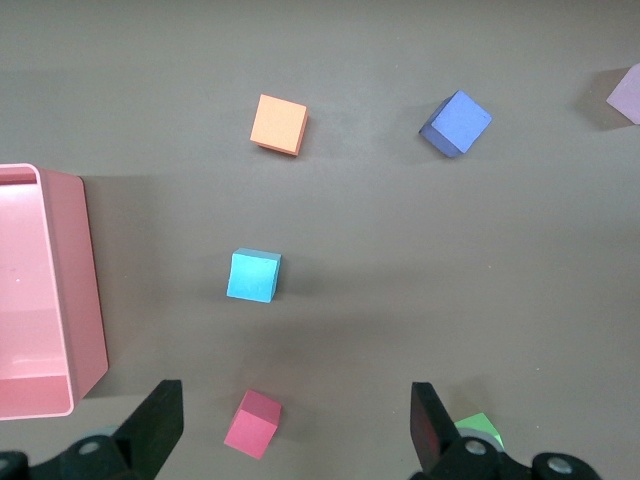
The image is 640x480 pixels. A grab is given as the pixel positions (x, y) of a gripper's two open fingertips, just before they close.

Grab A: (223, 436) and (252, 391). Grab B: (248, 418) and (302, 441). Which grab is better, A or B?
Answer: A

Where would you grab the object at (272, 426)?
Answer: [[228, 411], [277, 432]]

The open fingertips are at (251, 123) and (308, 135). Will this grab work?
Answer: Yes

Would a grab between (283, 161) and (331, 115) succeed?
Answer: No

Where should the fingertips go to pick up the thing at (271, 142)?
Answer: [[251, 119], [309, 136]]

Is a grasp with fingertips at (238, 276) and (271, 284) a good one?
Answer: No

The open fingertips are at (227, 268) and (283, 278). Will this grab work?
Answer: Yes

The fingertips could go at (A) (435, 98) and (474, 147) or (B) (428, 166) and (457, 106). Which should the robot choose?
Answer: A

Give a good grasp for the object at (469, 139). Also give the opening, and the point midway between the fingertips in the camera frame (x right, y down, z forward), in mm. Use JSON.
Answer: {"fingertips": [[431, 106], [474, 144]], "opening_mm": 80, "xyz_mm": [178, -162, 528]}

